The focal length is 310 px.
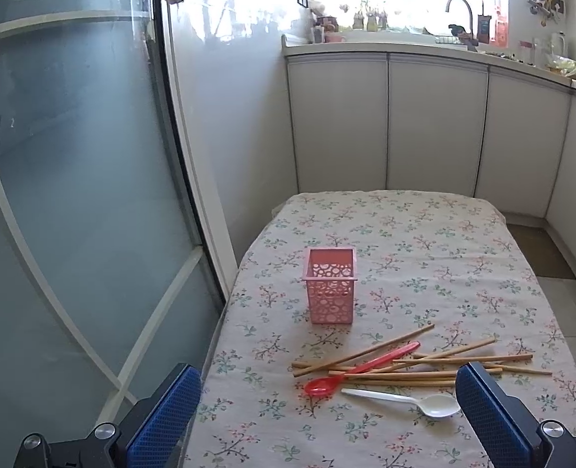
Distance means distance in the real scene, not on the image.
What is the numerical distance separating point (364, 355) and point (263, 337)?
0.162 meters

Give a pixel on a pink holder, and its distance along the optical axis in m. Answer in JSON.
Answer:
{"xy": [330, 292], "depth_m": 0.443}

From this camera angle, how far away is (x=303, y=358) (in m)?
0.430

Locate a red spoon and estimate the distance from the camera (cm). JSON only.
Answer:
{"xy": [358, 370], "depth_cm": 39.0}

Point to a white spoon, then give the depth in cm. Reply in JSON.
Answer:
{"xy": [438, 406], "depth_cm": 32.0}

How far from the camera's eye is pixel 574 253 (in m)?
0.844

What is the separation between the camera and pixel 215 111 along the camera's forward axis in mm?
717

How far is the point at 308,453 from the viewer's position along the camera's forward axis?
11.92 inches

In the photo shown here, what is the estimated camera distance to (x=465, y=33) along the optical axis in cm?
112.3

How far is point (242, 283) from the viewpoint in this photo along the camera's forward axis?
1.890ft

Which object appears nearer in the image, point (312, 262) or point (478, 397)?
point (478, 397)

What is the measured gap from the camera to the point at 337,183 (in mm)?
1375

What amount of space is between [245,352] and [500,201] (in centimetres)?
129.7

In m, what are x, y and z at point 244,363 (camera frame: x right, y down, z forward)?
(-0.070, 0.193, 0.434)

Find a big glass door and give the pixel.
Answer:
(53, 199)

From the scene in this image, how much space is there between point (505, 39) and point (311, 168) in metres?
1.379

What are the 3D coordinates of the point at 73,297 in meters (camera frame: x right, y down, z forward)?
(-0.211, 0.052, 0.243)

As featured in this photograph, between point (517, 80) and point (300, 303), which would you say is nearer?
point (300, 303)

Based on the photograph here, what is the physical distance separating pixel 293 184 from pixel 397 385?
1095mm

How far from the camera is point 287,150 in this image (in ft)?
4.129

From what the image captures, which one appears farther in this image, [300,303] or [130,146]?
[300,303]
